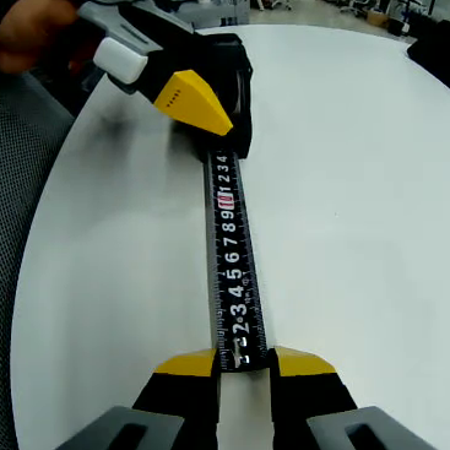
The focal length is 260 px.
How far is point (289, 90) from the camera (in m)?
0.252
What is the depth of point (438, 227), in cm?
15.7
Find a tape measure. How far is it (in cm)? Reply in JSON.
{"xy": [236, 307], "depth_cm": 12.4}
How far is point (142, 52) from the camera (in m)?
0.120
